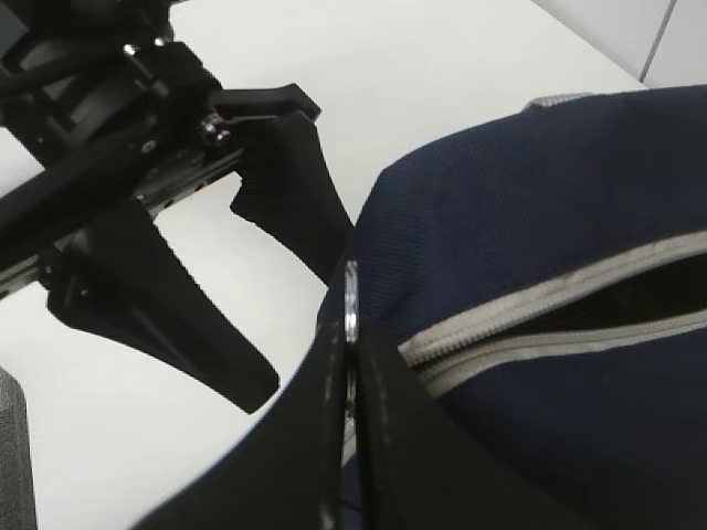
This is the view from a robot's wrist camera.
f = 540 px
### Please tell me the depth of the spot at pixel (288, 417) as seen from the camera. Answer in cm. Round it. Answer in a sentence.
The depth of the spot at pixel (288, 417) is 8cm.

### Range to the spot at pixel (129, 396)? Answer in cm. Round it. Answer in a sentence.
The range from the camera to the spot at pixel (129, 396) is 38cm.

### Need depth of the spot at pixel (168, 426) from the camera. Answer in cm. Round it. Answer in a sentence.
The range from the camera to the spot at pixel (168, 426) is 36cm.

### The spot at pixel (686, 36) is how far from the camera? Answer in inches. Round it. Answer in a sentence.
The spot at pixel (686, 36) appears at a camera distance of 18in.

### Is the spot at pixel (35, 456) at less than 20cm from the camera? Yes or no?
no

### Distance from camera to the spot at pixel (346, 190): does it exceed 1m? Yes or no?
no

